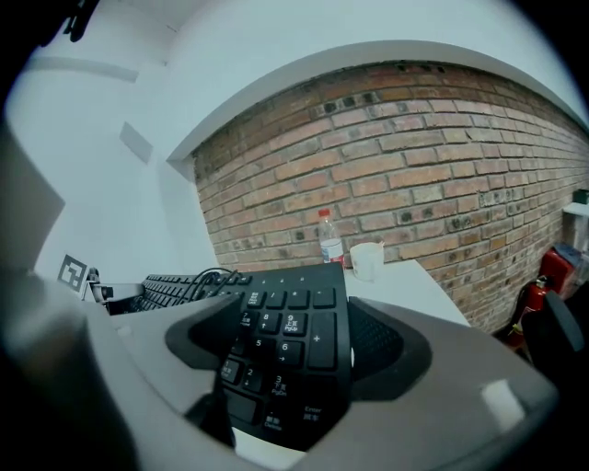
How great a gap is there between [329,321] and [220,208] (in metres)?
0.677

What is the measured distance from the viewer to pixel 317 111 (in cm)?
38.9

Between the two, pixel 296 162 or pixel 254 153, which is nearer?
pixel 296 162

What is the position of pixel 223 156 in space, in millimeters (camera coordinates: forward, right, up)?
(555, -321, 340)

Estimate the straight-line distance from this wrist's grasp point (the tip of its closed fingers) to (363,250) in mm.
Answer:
349

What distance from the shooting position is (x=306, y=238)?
0.502m

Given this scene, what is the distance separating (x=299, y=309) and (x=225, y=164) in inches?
26.31

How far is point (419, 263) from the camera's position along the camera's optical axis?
1.236 feet

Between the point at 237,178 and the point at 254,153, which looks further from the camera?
the point at 237,178

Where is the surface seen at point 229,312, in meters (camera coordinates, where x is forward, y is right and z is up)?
(0.072, -0.038, -0.048)

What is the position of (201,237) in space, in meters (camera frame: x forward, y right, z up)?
(0.654, -0.484, -0.034)

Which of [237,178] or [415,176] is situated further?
[237,178]

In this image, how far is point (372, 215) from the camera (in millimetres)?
410

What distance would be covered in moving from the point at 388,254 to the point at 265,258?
473mm

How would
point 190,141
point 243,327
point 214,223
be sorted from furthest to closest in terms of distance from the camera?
1. point 214,223
2. point 190,141
3. point 243,327

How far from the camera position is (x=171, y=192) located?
541 mm

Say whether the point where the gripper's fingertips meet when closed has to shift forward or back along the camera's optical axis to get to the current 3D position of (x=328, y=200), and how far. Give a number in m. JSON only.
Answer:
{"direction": "forward", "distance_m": 0.340}

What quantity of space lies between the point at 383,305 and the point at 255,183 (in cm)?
55.4

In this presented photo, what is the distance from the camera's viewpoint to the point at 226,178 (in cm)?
57.2

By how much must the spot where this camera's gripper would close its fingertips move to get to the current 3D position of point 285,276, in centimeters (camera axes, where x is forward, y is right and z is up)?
(0.8, 0.0, 1.5)

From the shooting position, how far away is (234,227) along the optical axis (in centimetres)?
61.0

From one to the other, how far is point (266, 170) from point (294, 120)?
0.696 ft

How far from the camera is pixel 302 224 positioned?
0.496 m

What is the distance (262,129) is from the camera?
466mm

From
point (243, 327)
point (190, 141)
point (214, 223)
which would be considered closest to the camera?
point (243, 327)

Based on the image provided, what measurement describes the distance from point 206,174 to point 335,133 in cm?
61.5

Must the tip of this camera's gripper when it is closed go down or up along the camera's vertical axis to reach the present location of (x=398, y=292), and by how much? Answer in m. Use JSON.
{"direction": "down", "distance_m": 0.097}
